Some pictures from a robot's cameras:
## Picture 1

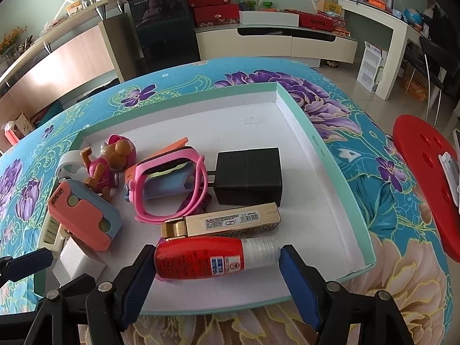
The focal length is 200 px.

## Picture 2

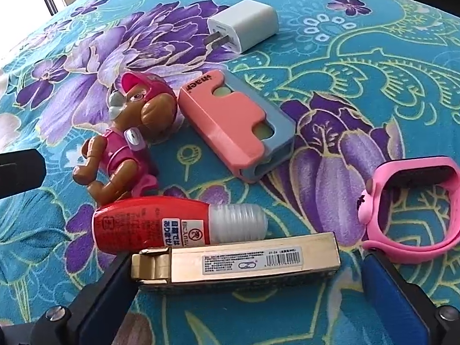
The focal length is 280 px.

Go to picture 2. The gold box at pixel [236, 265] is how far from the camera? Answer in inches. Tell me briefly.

The depth is 4.0 inches.

